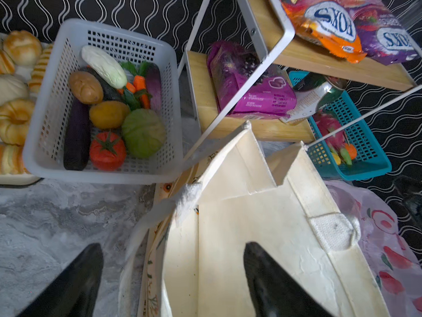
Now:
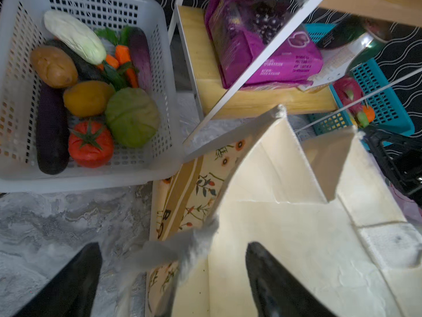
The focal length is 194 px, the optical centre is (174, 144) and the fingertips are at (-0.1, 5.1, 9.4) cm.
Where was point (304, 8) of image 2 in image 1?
[264, 64]
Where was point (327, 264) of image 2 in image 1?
[291, 253]
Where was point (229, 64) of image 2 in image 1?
[223, 96]
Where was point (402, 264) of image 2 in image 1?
[340, 246]
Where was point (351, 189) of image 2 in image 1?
[303, 188]
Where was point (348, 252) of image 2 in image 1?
[305, 240]
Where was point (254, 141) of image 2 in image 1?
[231, 144]
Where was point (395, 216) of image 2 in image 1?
[333, 208]
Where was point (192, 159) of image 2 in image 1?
[189, 167]
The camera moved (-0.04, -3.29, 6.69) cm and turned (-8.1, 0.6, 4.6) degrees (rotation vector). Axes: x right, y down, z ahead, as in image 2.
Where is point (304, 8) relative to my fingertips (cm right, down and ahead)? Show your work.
Same point in image 1: (264, 64)
Lens distortion: small
Without the rotation = (264, 64) rotated by (8.1, -0.6, -4.6) degrees = (260, 23)
Disparity in x = 260 - 304 = -44 px
Pixels from centre = 260 - 174 = 86 px
Depth = (focal length * move right - pixels from centre * move ahead) / disparity = (194 * (-0.04) - 86 * 6.69) / (-44) = (-7.76 - 575.34) / (-44) = -583.1 / (-44) = 13.3 cm
Right of the camera ≈ 9.0 cm
Down from the camera ≈ -8.7 cm
Offset = (right, down, depth) - fingertips = (9.0, -8.7, 13.3) - (-0.1, 5.1, 9.4) = (9.1, -13.8, 3.9) cm
Between the fingers? no
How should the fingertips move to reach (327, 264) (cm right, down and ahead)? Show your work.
Same point in image 1: (291, 253)
Lens distortion: small
Without the rotation = (291, 253) rotated by (8.1, -0.6, -4.6) degrees = (288, 210)
Disparity in y = 210 - 264 = -54 px
Pixels from centre = 210 - 144 = 66 px
Depth = (focal length * move down - pixels from centre * move ahead) / disparity = (194 * (-3.29) - 66 * 6.69) / (-54) = (-638.26 - 441.54) / (-54) = -1079.8 / (-54) = 20.0 cm
Right of the camera ≈ 15.8 cm
Down from the camera ≈ 11.6 cm
Offset = (right, down, depth) - fingertips = (15.8, 11.6, 20.0) - (-0.1, 5.1, 9.4) = (15.9, 6.5, 10.6) cm
Between the fingers? no
